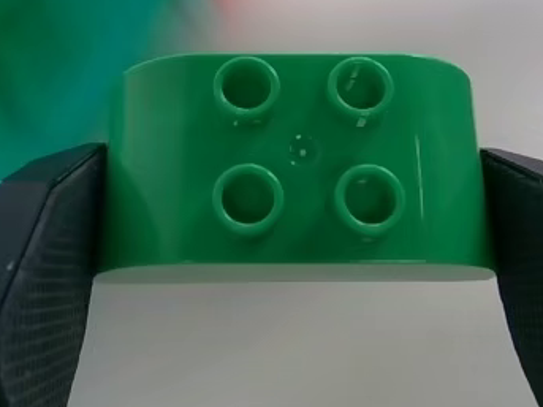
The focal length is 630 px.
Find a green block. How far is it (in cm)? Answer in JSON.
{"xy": [260, 167], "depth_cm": 8.5}
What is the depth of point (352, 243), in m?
0.084
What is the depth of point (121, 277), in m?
0.096
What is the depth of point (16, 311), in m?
0.061
